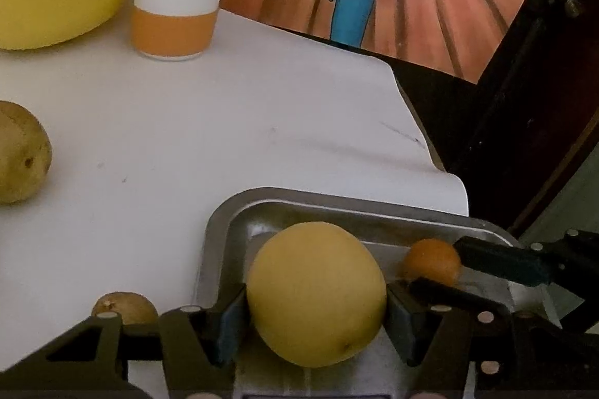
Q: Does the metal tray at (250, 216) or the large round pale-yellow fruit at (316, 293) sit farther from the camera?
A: The metal tray is farther.
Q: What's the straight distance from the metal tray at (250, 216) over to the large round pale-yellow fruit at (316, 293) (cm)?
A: Around 8.7 cm.
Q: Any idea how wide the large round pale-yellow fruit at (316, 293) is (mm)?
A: It measures about 50 mm.
